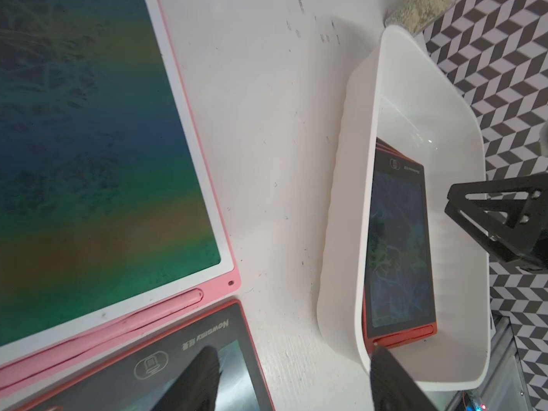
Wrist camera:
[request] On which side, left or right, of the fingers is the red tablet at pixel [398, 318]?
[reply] right
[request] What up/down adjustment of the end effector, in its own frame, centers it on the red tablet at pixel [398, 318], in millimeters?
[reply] down by 140
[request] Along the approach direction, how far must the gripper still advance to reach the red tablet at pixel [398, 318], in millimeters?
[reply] 152
